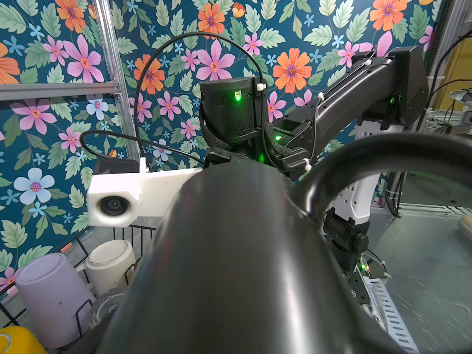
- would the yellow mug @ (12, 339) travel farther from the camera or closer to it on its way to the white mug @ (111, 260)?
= farther
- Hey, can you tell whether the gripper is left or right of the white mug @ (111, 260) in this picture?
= right
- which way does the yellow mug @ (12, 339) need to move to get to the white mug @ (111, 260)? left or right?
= right
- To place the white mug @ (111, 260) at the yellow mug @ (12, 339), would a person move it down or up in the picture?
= down
